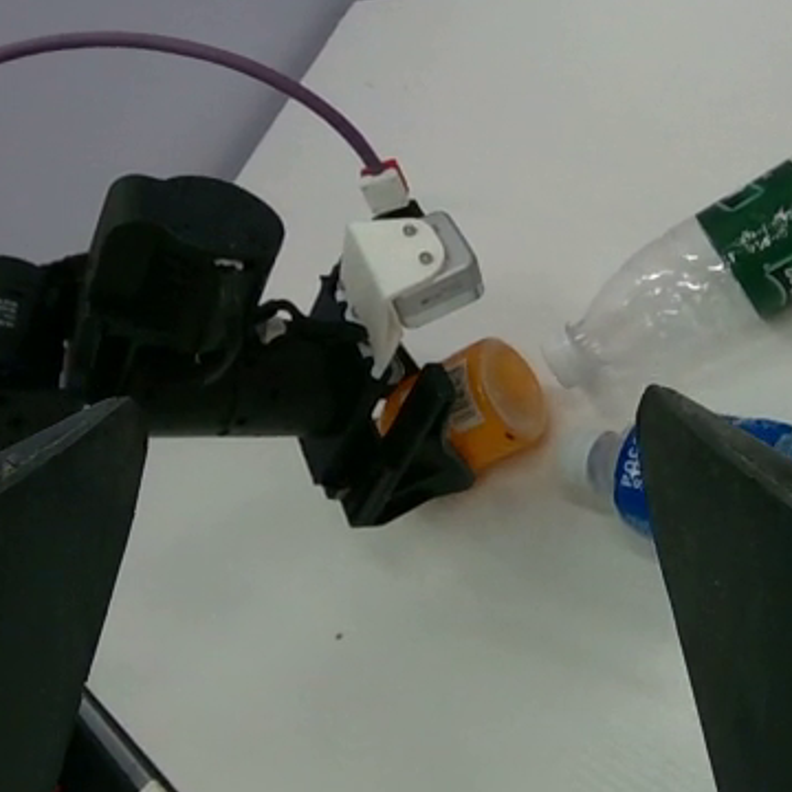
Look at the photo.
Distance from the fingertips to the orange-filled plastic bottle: 32.2 centimetres.
